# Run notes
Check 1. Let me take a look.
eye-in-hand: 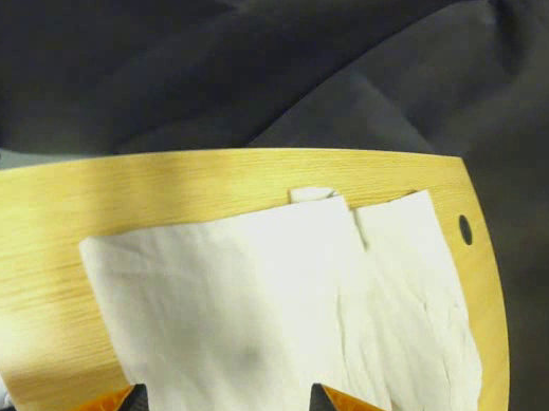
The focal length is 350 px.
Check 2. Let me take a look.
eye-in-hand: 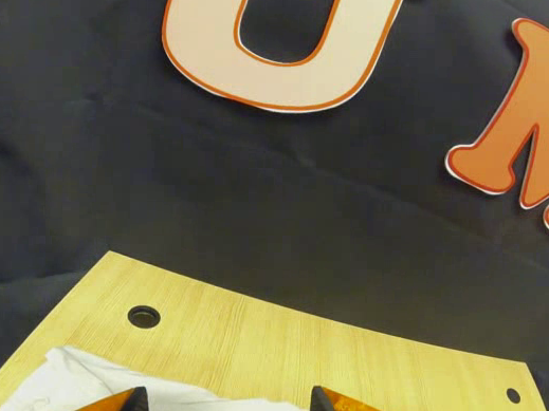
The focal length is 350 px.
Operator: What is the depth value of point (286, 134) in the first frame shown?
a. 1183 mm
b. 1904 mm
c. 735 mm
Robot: c
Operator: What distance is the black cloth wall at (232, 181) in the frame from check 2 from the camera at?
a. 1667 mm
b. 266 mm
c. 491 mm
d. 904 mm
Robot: c
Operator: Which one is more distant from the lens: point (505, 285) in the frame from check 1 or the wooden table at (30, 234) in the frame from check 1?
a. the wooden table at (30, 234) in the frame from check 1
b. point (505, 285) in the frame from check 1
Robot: b
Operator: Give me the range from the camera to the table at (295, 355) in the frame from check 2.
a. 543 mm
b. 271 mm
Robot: a
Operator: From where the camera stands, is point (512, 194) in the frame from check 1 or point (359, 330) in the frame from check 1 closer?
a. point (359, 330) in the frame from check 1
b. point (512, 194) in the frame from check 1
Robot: a
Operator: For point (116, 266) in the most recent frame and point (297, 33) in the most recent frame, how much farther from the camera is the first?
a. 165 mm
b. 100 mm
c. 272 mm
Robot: c
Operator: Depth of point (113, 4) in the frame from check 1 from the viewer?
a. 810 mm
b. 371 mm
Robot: b
